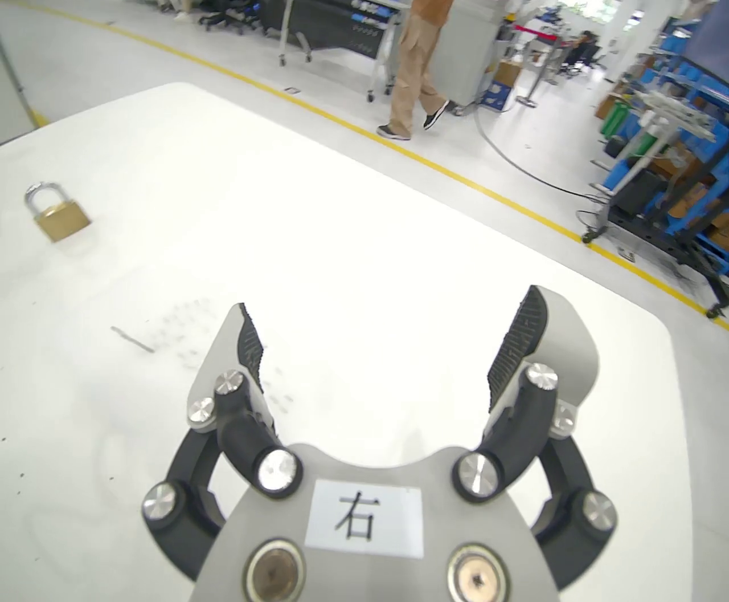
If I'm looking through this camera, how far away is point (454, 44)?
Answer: roughly 2.4 m
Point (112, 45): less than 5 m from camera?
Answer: yep
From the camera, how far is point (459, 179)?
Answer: roughly 2.0 m
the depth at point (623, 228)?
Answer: roughly 1.8 m
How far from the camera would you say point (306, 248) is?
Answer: roughly 0.3 m
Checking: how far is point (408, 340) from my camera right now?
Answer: roughly 0.3 m
